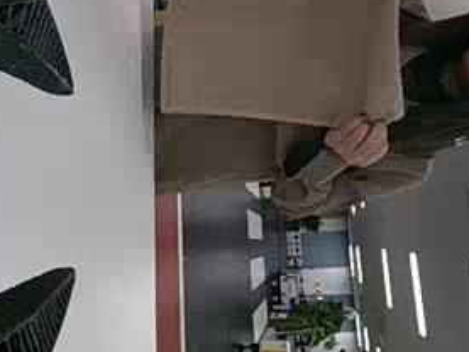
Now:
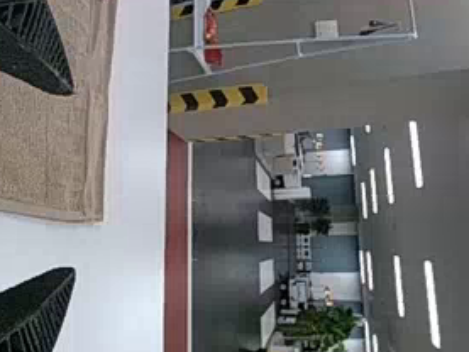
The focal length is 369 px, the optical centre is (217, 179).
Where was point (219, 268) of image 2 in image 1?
[210, 266]
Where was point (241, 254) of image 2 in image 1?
[232, 252]
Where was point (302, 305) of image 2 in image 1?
[293, 300]
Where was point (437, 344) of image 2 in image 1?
[423, 333]
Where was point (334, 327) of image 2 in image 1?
[325, 320]
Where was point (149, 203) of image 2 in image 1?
[140, 205]
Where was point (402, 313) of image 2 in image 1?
[390, 305]
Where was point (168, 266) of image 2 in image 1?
[160, 265]
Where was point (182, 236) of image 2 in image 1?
[172, 235]
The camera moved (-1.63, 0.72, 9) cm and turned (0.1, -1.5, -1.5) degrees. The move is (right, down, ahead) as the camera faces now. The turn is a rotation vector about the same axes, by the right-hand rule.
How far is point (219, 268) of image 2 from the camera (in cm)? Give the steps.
Match in image 1: (210, 266)
Lens distortion: small
With the camera's turn undone = (210, 266) rotated by (-0.1, 1.5, 1.5) degrees = (217, 267)
Disparity in x = 217 - 219 = -2 px, too small to triangulate
Depth by eye ≈ 400.9 cm
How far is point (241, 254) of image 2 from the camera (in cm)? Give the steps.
Match in image 1: (232, 252)
Lens distortion: small
With the camera's turn undone = (232, 252) rotated by (-0.1, 1.5, 1.5) degrees = (240, 253)
Disparity in x = 240 - 241 = -1 px, too small to triangulate
Depth by eye ≈ 513.1 cm
